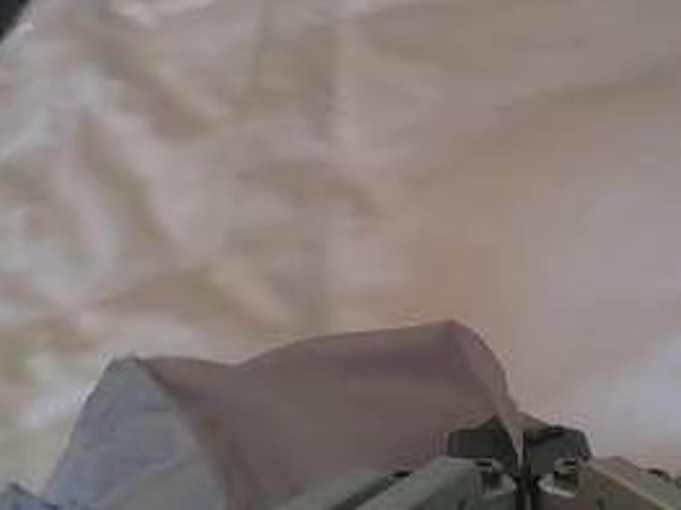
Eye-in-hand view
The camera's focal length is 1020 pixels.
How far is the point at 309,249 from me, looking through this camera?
64.7cm, roughly.
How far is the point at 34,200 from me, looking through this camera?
92.0cm, roughly.
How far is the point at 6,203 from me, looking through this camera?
94.7cm, roughly.
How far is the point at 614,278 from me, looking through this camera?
49.6cm, roughly.
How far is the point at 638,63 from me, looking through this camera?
62.5cm, roughly.
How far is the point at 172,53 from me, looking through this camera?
105.1cm, roughly.
